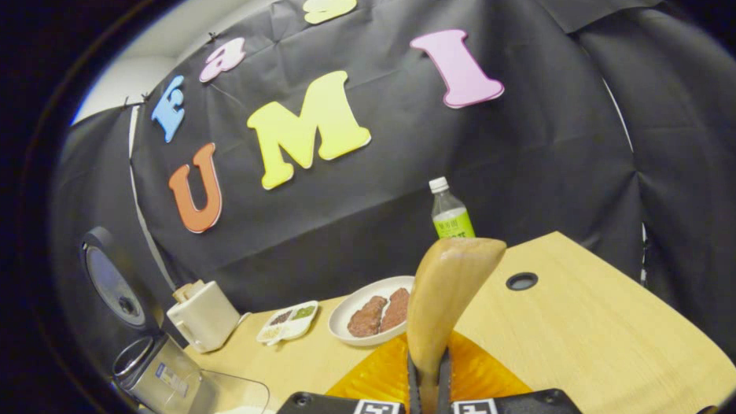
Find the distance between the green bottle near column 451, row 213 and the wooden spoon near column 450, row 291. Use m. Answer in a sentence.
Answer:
The actual distance between the green bottle near column 451, row 213 and the wooden spoon near column 450, row 291 is close to 0.348 meters.
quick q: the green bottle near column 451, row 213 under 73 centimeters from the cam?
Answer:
yes
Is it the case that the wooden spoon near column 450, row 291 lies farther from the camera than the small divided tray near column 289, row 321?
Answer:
no
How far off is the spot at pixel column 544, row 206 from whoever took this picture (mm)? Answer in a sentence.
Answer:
Looking through the camera, the spot at pixel column 544, row 206 is about 558 millimeters away.
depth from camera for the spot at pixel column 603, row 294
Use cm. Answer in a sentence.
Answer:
Relative to the camera, the spot at pixel column 603, row 294 sits at a depth of 20.4 centimeters.
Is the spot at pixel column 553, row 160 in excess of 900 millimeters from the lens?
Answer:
no
